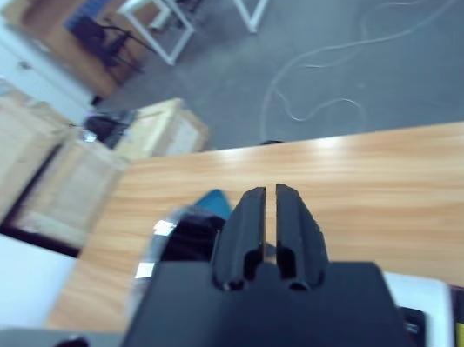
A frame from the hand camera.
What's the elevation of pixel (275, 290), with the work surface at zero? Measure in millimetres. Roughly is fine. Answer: 364
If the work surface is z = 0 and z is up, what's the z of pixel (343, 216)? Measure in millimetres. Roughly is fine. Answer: 0
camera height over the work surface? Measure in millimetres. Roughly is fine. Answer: 415
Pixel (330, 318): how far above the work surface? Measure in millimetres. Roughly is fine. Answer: 362
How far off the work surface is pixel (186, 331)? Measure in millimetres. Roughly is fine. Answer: 375
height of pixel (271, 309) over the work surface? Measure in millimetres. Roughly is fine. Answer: 367
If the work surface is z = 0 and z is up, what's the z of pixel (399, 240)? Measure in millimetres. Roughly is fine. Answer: 0
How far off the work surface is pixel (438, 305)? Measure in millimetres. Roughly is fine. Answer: 217
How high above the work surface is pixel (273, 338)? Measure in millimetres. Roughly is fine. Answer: 369
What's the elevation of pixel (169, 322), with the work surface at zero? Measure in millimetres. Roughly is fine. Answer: 376
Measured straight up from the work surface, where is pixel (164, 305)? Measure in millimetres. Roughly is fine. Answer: 376
